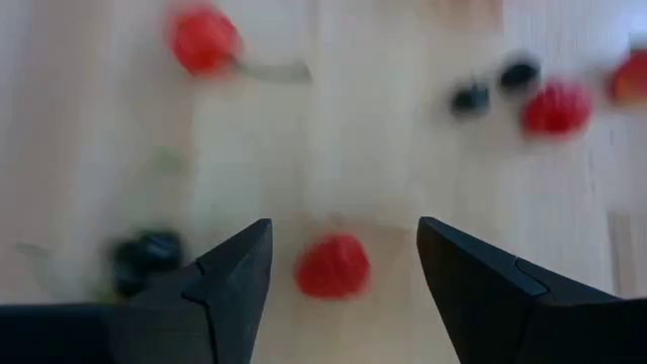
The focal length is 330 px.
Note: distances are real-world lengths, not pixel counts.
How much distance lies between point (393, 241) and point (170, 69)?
118 mm

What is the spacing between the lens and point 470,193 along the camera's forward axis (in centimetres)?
14.1

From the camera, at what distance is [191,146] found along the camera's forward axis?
5.29 inches

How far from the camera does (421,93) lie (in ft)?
0.482

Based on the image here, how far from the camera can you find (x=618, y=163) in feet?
0.491

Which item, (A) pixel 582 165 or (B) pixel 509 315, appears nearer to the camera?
(B) pixel 509 315

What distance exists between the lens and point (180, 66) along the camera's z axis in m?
0.140

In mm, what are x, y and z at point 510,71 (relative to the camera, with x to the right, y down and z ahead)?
(84, -49, 146)

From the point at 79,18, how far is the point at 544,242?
0.221 metres

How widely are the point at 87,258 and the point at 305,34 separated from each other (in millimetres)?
127

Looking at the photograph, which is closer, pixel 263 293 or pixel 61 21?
pixel 263 293

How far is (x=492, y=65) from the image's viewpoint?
15.2cm

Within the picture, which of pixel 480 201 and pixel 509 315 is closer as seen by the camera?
pixel 509 315

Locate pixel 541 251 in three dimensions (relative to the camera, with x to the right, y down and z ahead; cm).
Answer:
(9.4, 3.0, 14.0)

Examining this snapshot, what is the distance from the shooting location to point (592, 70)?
15.7 centimetres

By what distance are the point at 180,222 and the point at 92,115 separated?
5.7cm

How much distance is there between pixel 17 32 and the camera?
0.446ft
